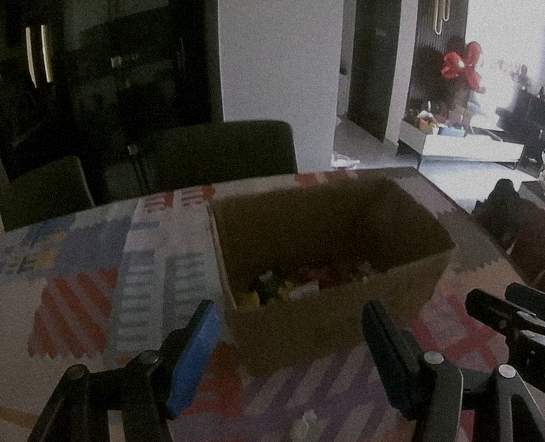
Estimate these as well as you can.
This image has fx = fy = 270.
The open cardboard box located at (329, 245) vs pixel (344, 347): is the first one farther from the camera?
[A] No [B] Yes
B
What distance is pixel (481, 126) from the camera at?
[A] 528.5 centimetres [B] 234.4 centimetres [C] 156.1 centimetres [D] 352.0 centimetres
B
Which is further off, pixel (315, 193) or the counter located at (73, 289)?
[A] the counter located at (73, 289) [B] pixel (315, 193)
A
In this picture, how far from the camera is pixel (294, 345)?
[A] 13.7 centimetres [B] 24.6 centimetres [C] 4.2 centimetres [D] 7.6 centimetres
B
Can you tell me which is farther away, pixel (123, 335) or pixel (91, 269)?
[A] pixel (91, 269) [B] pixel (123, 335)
A
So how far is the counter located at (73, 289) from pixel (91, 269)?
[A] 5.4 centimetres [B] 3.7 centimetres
A
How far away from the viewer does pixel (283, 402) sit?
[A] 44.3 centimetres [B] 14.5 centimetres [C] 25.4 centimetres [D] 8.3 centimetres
C
